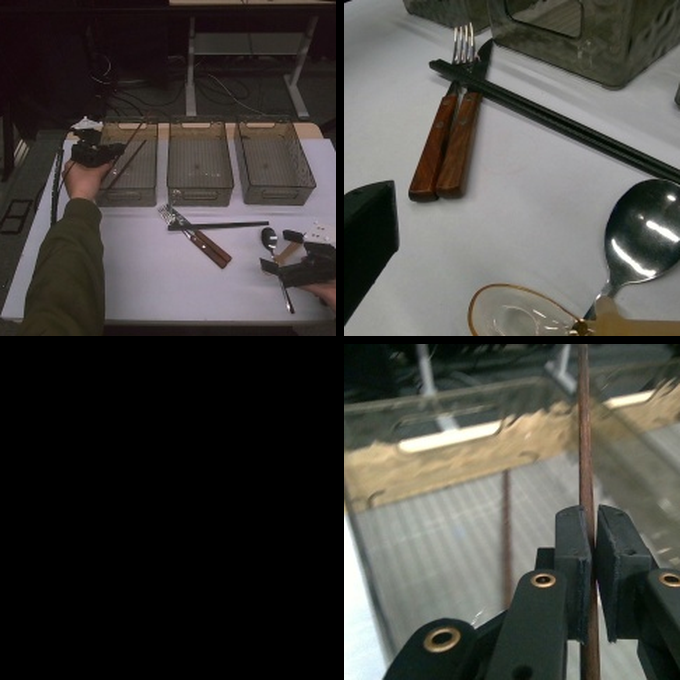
Which one is more distant from the lens: the surface at (518,368) or the surface at (390,550)?
surface at (518,368)
Estimate the distance from the camera to the surface at (644,424). Use inches. Round it.
13
Measured from the camera, is the surface at (549,509) farther than the surface at (651,628)?
yes
